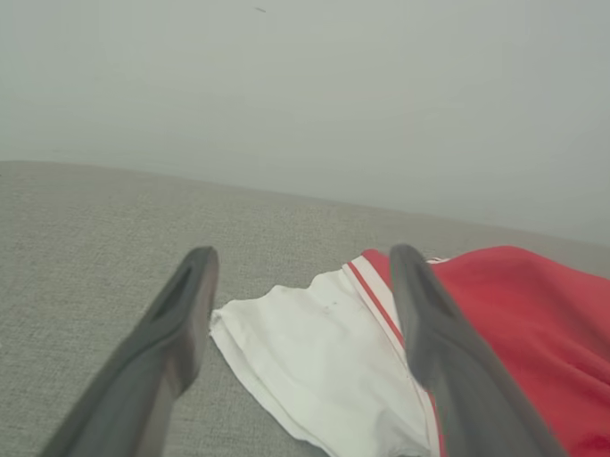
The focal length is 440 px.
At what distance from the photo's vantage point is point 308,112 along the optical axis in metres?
0.583

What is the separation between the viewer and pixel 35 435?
0.647ft

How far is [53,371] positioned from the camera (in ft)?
0.740

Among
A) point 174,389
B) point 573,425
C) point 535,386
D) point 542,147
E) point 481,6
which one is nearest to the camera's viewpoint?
point 174,389

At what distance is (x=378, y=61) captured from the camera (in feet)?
1.798

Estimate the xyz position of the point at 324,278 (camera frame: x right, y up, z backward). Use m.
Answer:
(0.014, -0.036, -0.316)

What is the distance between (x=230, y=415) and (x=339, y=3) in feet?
1.570

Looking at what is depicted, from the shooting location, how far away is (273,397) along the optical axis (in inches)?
8.96

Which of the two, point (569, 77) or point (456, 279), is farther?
point (569, 77)

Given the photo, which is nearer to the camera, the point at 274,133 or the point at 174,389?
the point at 174,389

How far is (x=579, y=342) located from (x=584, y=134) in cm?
44.6

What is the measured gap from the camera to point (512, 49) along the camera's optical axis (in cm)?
53.4

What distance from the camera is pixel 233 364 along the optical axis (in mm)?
240

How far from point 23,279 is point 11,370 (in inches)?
3.09

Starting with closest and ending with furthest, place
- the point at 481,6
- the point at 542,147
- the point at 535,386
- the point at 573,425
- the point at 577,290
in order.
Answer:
the point at 573,425 < the point at 535,386 < the point at 577,290 < the point at 481,6 < the point at 542,147

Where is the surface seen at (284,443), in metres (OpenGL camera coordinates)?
(-0.010, -0.104, -0.209)

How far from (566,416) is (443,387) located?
0.198 m

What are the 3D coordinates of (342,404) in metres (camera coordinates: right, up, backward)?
(0.019, -0.091, -0.223)

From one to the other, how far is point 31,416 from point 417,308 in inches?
8.15

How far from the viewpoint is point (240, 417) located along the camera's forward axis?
8.56 inches

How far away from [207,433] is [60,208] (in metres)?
0.254

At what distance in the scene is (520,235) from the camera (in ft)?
1.519

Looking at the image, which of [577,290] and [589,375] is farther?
[577,290]
